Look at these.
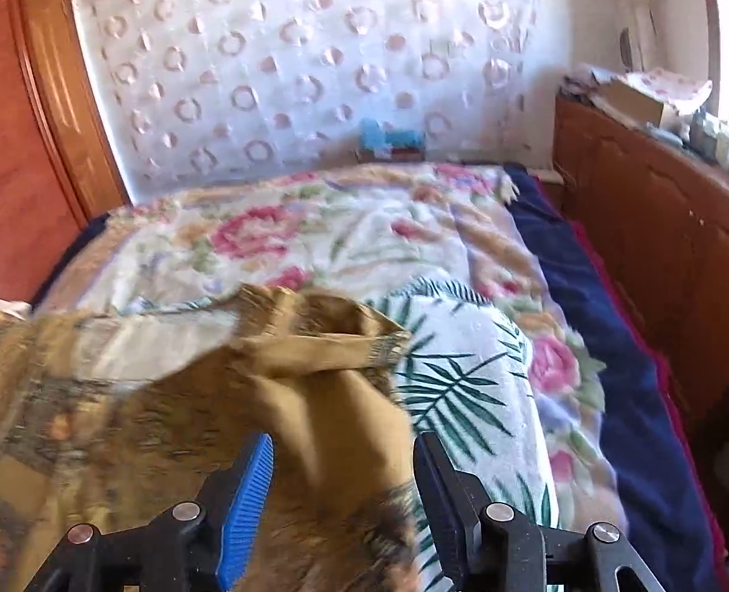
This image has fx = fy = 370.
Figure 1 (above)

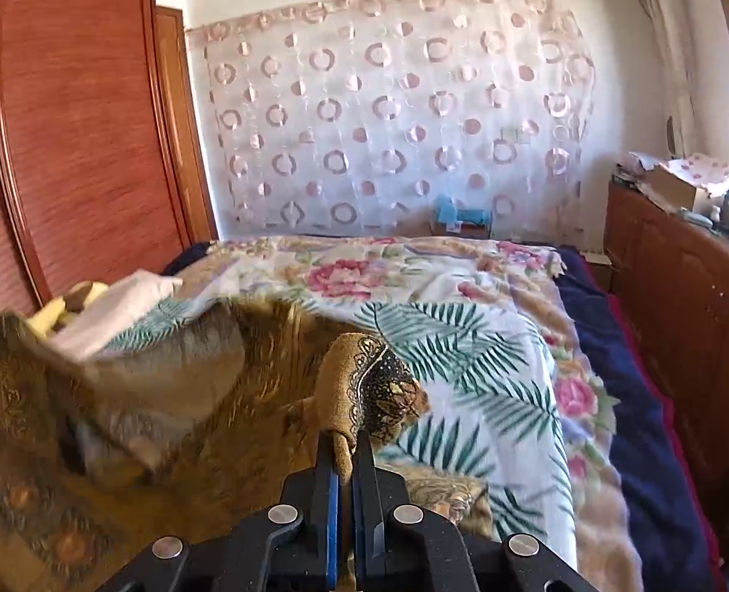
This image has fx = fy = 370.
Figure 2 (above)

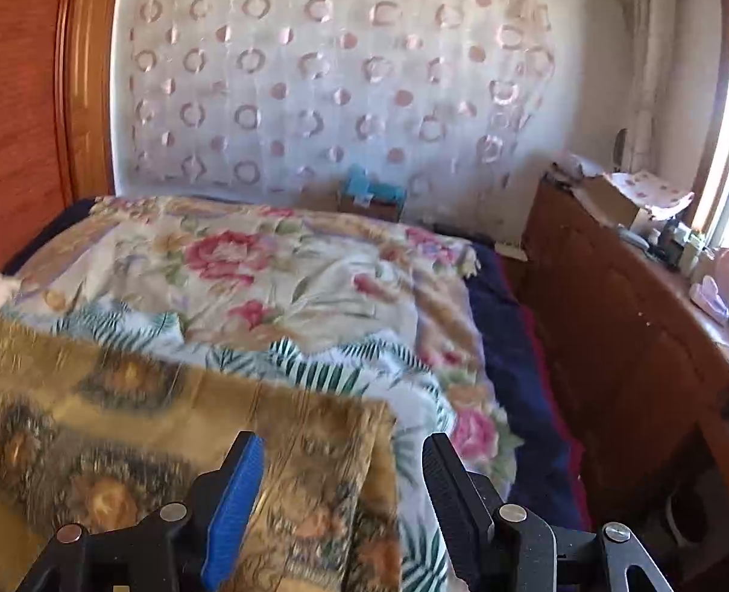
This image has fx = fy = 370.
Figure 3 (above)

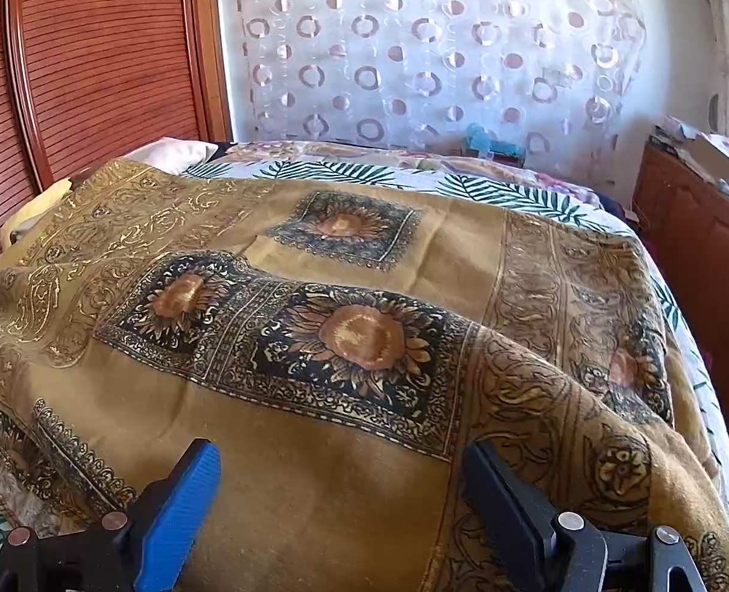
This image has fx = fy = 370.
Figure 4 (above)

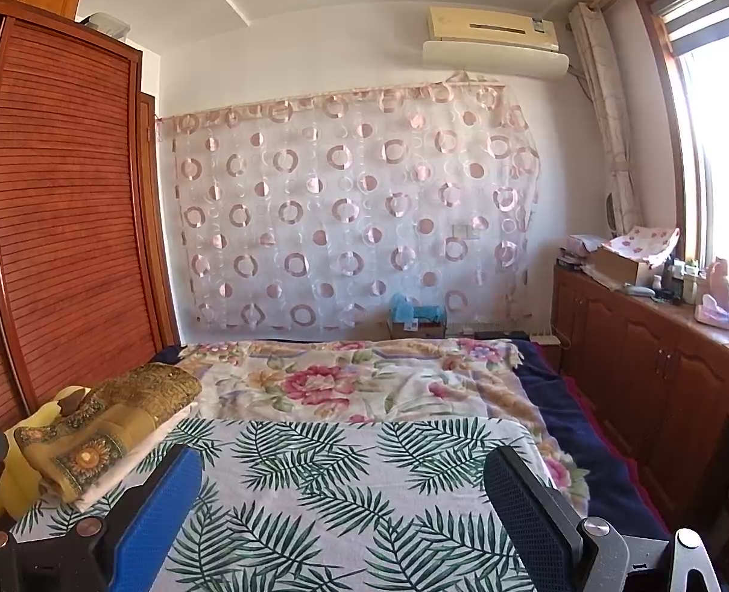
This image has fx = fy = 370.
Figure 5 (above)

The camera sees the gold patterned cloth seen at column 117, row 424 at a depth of 16.6 inches.
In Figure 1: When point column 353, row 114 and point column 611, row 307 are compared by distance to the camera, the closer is point column 611, row 307.
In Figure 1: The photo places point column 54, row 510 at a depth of 5.8 inches.
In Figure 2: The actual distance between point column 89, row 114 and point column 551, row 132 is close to 76.0 inches.
